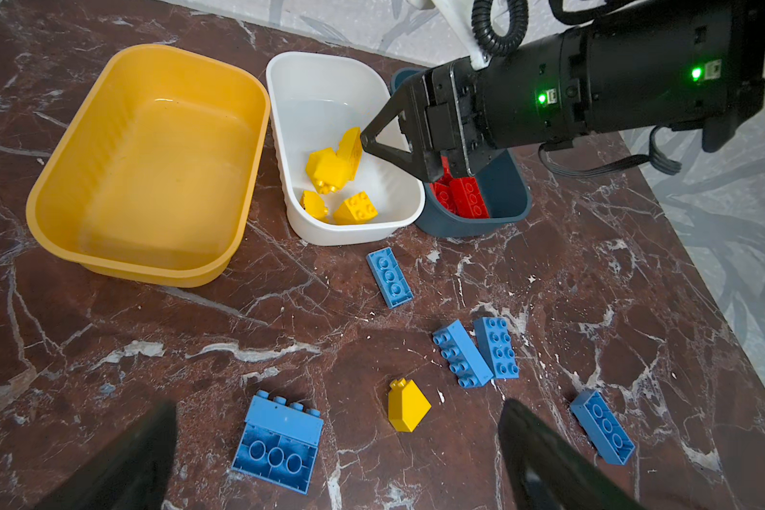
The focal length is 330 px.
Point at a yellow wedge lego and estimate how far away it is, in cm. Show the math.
Location: (408, 403)
Edges: (388, 416), (421, 392)
Size in the image = sqrt((421 - 388)^2 + (416 - 392)^2) = 41 px
Physical size: about 4.0 cm
Distance = focal length * physical size / size in the image = 330 * 4.0 / 41 = 32.2 cm
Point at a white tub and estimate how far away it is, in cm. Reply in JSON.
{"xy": [327, 92], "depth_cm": 47.3}
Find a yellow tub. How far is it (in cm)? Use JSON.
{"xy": [141, 194], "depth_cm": 34.4}
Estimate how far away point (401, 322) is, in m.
0.374
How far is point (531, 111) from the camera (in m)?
0.190
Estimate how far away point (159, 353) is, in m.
0.291
